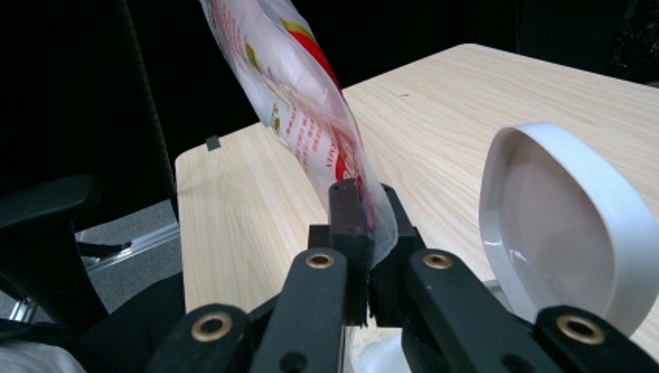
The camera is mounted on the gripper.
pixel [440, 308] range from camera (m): 0.060
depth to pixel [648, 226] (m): 0.082
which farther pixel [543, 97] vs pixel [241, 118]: pixel [241, 118]
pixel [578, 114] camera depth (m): 0.408
